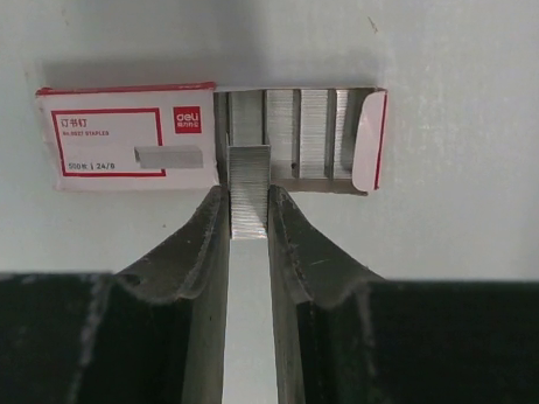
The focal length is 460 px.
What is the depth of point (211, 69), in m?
0.167
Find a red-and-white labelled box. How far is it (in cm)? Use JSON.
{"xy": [120, 138], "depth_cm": 16.6}
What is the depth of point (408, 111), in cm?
16.5
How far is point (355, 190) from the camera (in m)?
0.166
